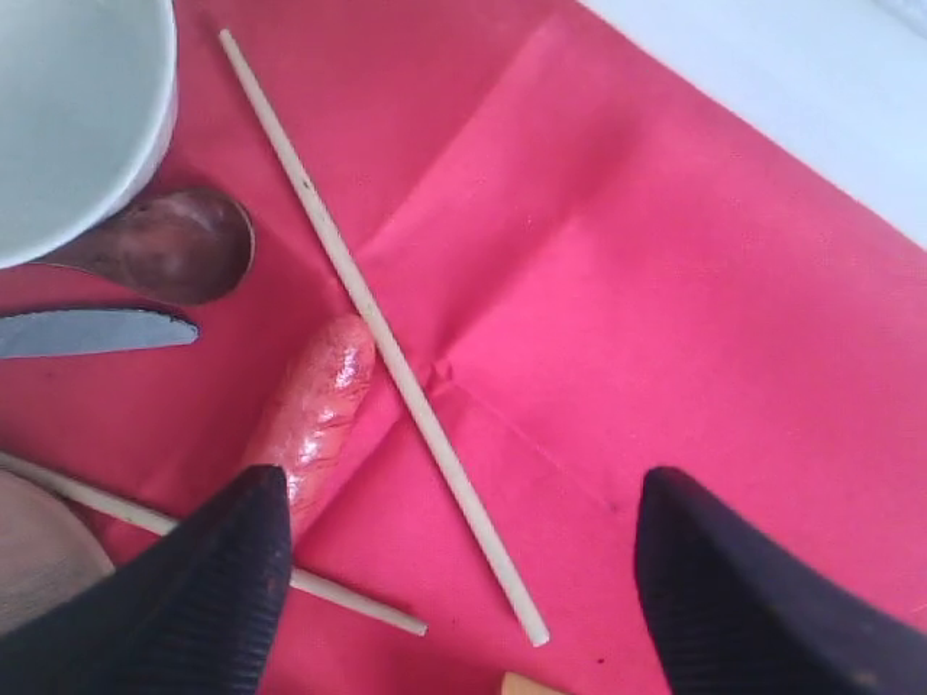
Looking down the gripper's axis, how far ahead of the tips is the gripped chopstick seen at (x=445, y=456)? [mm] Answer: roughly 111 millimetres
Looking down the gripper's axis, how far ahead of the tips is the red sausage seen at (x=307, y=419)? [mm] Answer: roughly 101 millimetres
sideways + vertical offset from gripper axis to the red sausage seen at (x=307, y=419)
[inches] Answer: 1.9 inches left / 1.4 inches down
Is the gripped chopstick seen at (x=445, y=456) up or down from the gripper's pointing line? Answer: down
